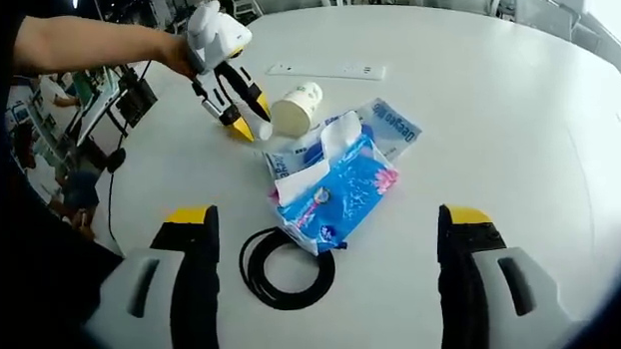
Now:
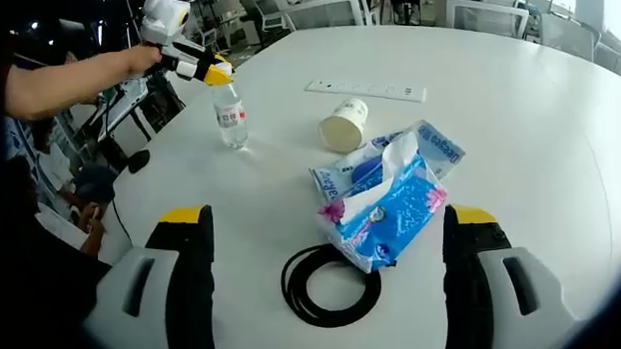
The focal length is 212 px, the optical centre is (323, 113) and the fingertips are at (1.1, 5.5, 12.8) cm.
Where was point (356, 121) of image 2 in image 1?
[304, 104]
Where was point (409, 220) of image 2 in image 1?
[357, 202]
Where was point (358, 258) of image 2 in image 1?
[302, 240]
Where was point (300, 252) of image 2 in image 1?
[254, 235]
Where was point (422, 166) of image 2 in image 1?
[368, 145]
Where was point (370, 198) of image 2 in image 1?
[309, 180]
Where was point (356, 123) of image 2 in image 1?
[305, 106]
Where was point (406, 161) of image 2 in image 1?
[350, 141]
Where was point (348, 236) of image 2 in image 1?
[292, 218]
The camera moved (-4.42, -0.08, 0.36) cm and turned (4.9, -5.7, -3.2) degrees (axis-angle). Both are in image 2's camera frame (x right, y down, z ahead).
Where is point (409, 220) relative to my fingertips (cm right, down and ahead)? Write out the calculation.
Same point in image 1: (357, 202)
Lens distortion: too large to triangulate
Depth by eye ≈ 19.4 cm
Right of the camera ≈ 9.3 cm
Down from the camera ≈ 11.7 cm
From the fingertips = (right, down, depth) − fingertips = (9.3, 11.7, 19.4) − (1.1, 5.5, 12.8) = (8.2, 6.2, 6.6) cm
Would the fingertips close on that exact spot? no
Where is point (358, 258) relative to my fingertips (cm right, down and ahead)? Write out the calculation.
Same point in image 1: (302, 240)
Lens distortion: too large to triangulate
Depth by eye ≈ 16.4 cm
Right of the camera ≈ 3.3 cm
Down from the camera ≈ 13.8 cm
From the fingertips = (right, down, depth) − fingertips = (3.3, 13.8, 16.4) − (1.1, 5.5, 12.8) = (2.2, 8.3, 3.6) cm
Would the fingertips close on that exact spot? no
